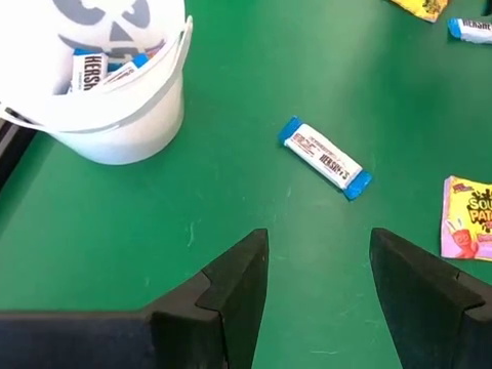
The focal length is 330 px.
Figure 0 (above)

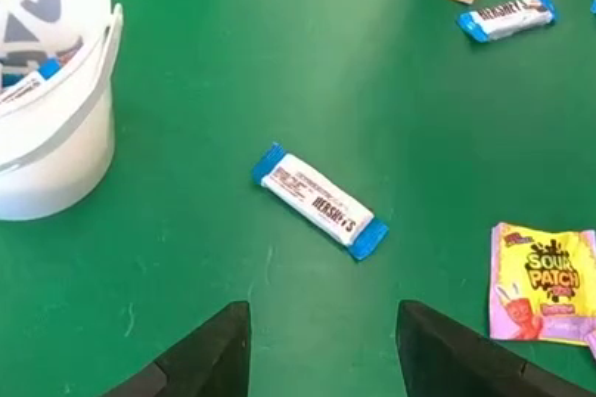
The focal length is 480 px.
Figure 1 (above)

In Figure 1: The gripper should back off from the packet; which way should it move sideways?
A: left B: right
A
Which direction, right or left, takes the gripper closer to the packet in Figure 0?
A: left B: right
B
